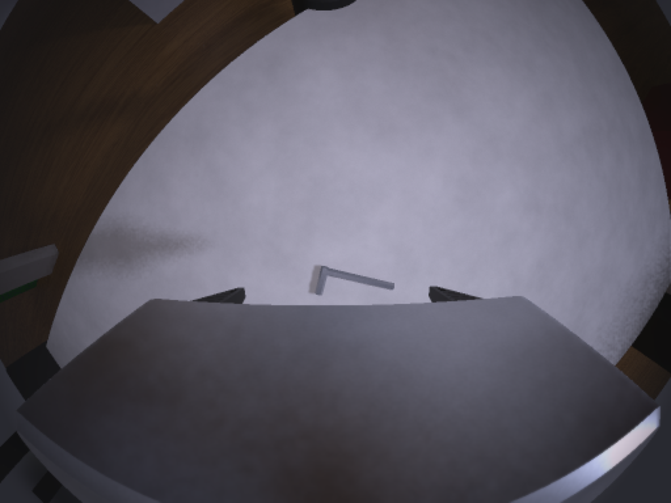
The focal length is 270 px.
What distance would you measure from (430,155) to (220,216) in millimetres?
235

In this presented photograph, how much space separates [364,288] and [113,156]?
47.92 inches

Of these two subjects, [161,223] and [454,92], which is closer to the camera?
[454,92]

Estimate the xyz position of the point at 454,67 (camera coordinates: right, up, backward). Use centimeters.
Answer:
(13.5, 20.9, -23.5)

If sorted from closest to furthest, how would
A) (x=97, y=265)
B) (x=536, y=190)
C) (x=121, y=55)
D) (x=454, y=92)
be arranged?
1. (x=454, y=92)
2. (x=536, y=190)
3. (x=97, y=265)
4. (x=121, y=55)

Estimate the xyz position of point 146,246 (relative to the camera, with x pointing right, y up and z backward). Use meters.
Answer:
(-0.240, 0.006, -0.283)

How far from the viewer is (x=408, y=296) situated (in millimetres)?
293

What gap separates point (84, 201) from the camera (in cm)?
87.3

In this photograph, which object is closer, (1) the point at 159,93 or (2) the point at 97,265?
(2) the point at 97,265

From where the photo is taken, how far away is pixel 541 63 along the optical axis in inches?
8.82

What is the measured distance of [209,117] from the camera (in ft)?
0.82

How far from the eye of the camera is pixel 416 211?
0.893 feet

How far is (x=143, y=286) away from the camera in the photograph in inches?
11.60

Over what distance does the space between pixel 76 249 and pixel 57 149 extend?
1.882 ft

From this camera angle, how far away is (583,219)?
0.27 metres

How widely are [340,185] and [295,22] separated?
203 millimetres

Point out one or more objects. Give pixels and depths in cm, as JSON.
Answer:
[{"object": "hex key", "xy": [349, 277], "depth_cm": 28.0}]

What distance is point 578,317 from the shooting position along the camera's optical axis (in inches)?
11.90
